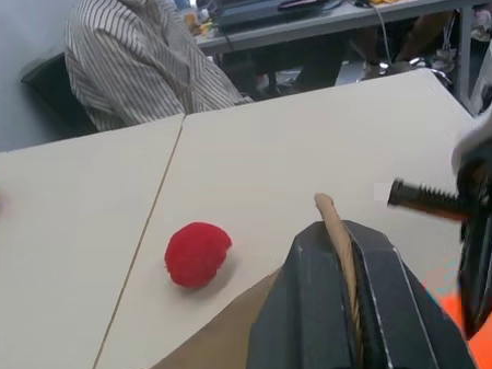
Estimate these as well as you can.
distance the round red plush at 195,254 to the striped shirt at 139,69:
621 mm.
breadth of the round red plush at 195,254:
52 mm.
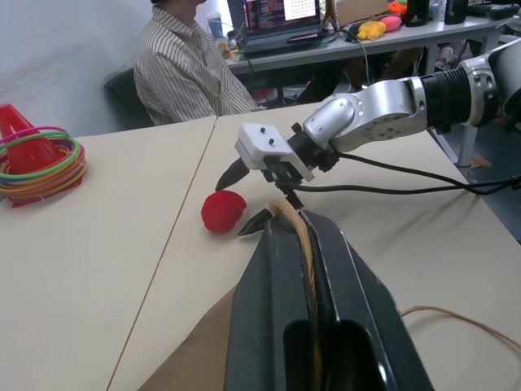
distance the striped shirt at 185,81 to the round red plush at 223,207:
606 mm.
